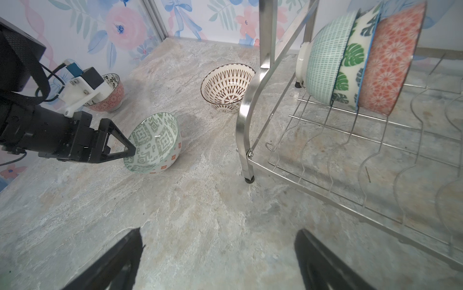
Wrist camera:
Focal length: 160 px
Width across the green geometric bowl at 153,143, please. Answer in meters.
Approximately 0.105 m.

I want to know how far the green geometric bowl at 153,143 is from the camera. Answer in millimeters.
Close to 344 mm.

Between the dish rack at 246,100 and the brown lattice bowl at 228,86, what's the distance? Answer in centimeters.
Approximately 22.0 cm.

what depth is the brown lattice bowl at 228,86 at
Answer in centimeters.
It's roughly 37.4 cm from the lens.

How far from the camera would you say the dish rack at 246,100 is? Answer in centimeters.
It's roughly 17.1 cm from the lens.

